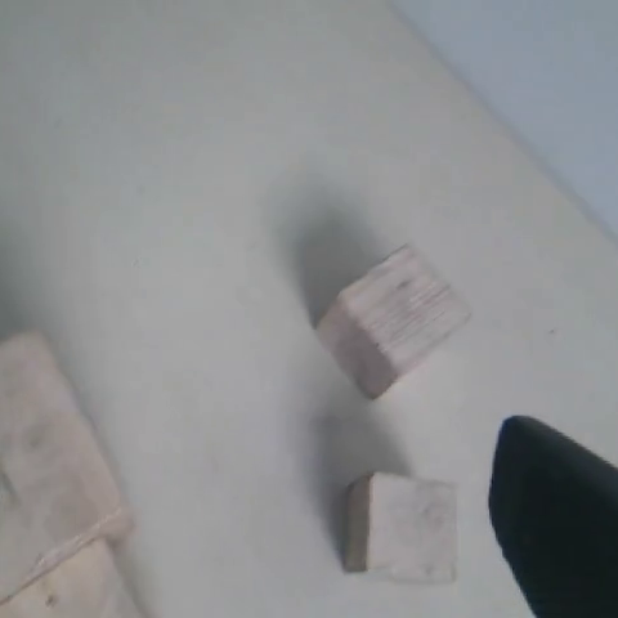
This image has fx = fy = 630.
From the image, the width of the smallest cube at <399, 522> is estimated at 54 millimeters.
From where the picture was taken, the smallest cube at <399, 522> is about 277 millimeters away.
